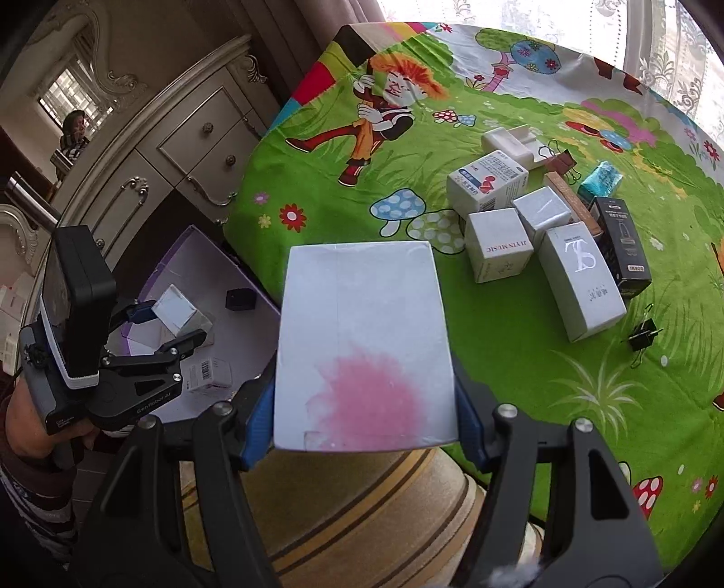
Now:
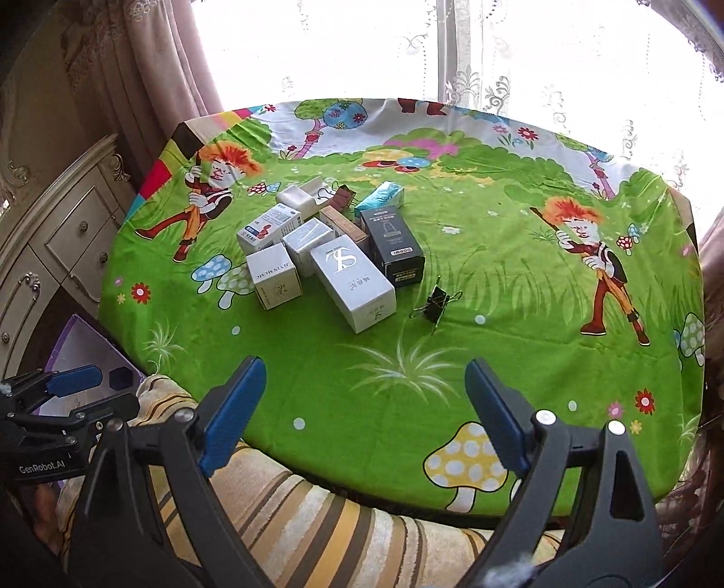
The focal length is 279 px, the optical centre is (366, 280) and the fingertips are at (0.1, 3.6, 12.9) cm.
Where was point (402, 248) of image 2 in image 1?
[636, 264]
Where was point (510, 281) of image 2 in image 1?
[690, 325]
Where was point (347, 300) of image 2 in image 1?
[585, 312]
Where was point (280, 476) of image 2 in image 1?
[465, 486]
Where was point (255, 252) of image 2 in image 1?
[480, 210]
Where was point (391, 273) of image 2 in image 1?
[620, 288]
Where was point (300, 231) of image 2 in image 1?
[533, 199]
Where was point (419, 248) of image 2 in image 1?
[648, 270]
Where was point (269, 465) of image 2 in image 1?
[457, 472]
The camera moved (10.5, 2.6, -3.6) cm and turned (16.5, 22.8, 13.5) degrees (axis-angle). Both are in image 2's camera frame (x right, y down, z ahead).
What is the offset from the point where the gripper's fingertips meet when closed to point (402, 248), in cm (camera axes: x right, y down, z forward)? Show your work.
In image 1: (636, 264)
Lens distortion: too large to triangulate
Depth by eye ≈ 24.8 cm
Right of the camera = (x − centre x) × depth / focal length = (402 − 366) × 24.8 / 279 = 3.2 cm
Down from the camera = (y − centre y) × depth / focal length = (248 − 280) × 24.8 / 279 = -2.8 cm
From the fingertips = (right, down, depth) − fingertips = (3.2, -2.8, 24.8) − (0.1, 3.6, 12.9) = (3.1, -6.4, 11.9) cm
Between the fingers? no
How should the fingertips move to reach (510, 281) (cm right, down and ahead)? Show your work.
In image 1: (690, 325)
Lens distortion: too large to triangulate
Depth by eye ≈ 26.3 cm
Right of the camera ≈ 15.0 cm
Down from the camera ≈ 0.1 cm
From the fingertips = (right, down, depth) − fingertips = (15.0, 0.1, 26.3) − (0.1, 3.6, 12.9) = (14.9, -3.5, 13.4) cm
Between the fingers? no
